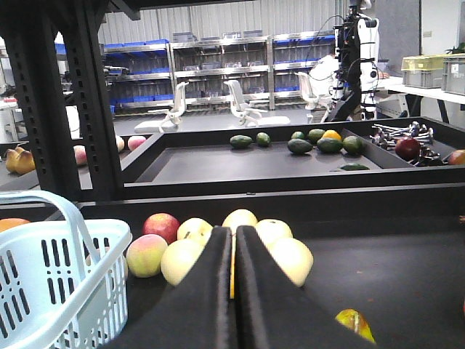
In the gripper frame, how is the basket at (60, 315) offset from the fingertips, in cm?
left: 15.8, down: 18.3 and forward: 16.4
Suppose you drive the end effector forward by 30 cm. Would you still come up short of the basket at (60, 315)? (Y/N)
N
